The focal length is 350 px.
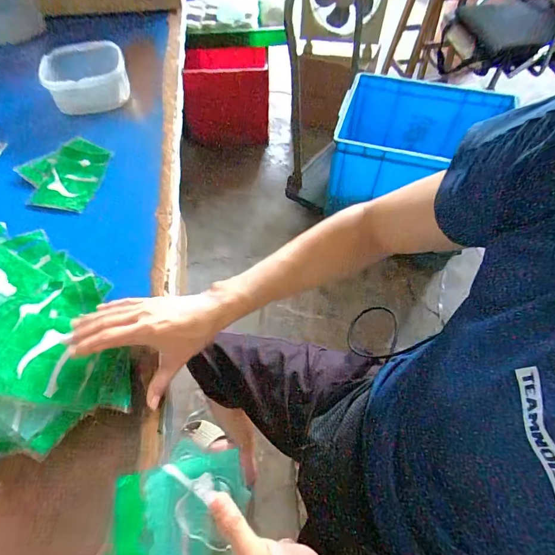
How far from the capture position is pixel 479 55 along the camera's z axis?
140.2 centimetres

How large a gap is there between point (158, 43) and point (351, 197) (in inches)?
29.77

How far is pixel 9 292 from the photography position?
451 millimetres

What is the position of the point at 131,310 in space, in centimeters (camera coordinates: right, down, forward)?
(-17.1, 3.9, 40.9)

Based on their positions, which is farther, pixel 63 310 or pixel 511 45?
pixel 511 45

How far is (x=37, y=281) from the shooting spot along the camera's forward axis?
1.538ft

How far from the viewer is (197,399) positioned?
1.106 metres

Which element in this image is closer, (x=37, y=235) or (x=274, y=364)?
(x=37, y=235)

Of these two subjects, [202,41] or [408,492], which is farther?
[202,41]

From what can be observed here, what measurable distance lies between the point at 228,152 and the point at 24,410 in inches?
64.20

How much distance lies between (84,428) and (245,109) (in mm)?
1678

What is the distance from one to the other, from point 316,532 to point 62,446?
0.331m

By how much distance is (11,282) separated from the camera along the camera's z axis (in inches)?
18.13

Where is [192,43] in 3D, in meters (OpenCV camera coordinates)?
(-0.390, -1.075, 1.640)

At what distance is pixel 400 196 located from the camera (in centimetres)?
42.8

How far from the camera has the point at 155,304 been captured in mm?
425

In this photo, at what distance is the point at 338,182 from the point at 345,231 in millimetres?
803

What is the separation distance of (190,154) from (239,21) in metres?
0.656

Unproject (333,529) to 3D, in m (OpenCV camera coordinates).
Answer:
(0.072, 0.322, 0.444)

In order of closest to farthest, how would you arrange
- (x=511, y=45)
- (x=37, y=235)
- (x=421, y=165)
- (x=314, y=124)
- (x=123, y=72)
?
1. (x=37, y=235)
2. (x=123, y=72)
3. (x=421, y=165)
4. (x=511, y=45)
5. (x=314, y=124)

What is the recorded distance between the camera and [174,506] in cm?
31.0

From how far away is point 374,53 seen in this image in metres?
1.764

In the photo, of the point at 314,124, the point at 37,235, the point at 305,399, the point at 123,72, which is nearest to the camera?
the point at 37,235
